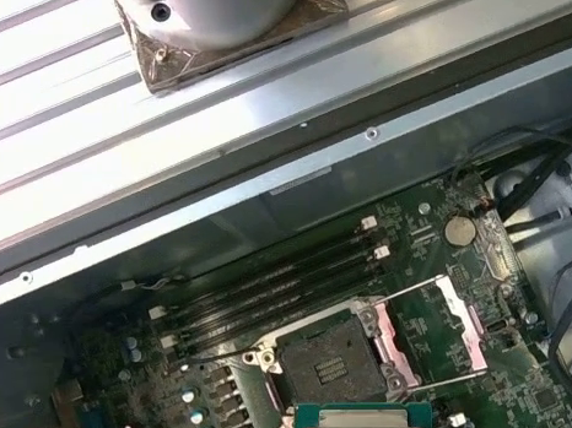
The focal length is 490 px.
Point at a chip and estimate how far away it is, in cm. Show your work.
Pixel: (330, 367)
Endpoints: (288, 387), (373, 355)
Size in the image = sqrt((373 - 288)^2 + (387 - 355)^2) = 91 px
True size: about 5.9 cm
Distance = focal length * true size / size in the image = 490 * 5.9 / 91 = 31.8 cm
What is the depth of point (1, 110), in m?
0.36
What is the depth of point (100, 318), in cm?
32.2
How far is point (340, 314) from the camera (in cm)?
32.1
